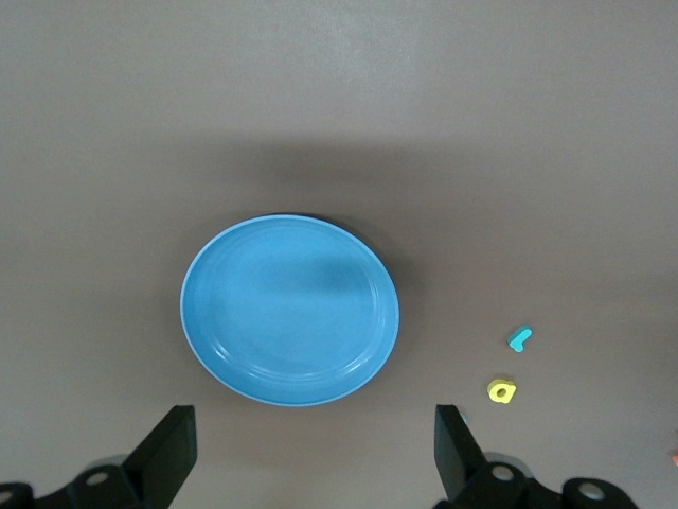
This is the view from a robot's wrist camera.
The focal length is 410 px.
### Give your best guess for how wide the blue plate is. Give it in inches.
roughly 7.7 inches

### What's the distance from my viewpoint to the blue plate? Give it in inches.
roughly 15.6 inches

